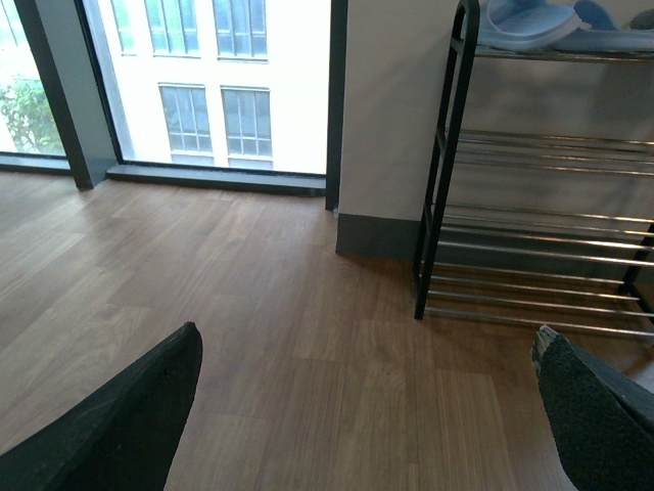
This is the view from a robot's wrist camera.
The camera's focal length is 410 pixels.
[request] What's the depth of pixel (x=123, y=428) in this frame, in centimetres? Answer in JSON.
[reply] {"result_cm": 6.8}
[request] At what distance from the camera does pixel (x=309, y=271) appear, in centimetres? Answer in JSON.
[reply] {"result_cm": 102.1}
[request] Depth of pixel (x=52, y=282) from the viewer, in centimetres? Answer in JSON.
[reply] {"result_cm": 96.7}
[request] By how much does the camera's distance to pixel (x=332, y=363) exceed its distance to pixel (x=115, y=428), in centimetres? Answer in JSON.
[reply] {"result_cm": 70.1}
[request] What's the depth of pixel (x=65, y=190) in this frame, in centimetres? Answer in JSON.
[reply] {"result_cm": 141.3}
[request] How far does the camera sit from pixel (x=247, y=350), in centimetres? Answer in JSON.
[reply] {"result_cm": 79.0}
